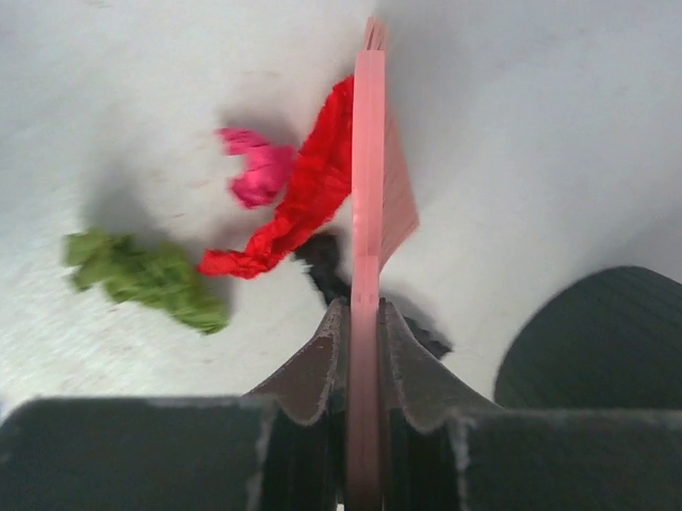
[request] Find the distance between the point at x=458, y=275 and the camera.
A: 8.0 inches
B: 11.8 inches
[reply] B
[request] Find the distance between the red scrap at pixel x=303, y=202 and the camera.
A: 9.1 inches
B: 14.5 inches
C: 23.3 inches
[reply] A
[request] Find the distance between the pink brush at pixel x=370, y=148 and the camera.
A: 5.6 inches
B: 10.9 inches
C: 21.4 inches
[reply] A
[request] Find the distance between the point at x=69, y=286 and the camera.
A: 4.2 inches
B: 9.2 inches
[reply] B
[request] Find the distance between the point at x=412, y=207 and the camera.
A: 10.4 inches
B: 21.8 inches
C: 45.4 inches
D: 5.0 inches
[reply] A
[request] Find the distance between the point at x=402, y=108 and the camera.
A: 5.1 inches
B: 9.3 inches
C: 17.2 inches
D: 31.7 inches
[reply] B
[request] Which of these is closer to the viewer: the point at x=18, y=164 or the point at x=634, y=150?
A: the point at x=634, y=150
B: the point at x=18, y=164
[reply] B
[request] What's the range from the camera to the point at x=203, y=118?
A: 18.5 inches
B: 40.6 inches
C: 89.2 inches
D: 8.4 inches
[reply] D
